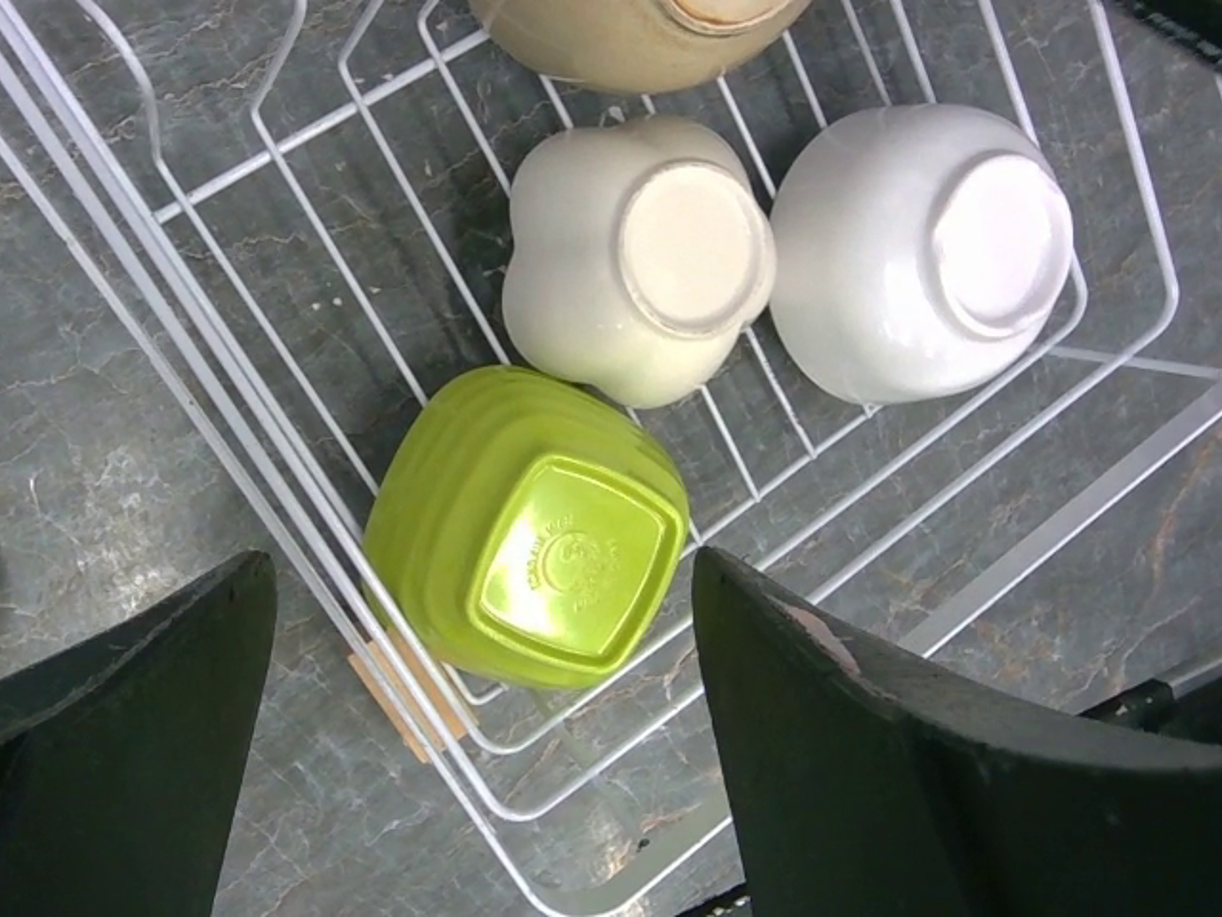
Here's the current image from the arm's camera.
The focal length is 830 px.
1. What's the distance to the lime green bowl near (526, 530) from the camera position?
Roughly 23.5 cm
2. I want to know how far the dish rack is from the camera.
Roughly 27.9 cm
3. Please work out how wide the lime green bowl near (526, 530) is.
Roughly 9.2 cm
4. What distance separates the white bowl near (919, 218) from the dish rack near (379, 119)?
Roughly 17.9 cm
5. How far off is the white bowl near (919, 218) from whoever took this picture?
Roughly 25.9 cm
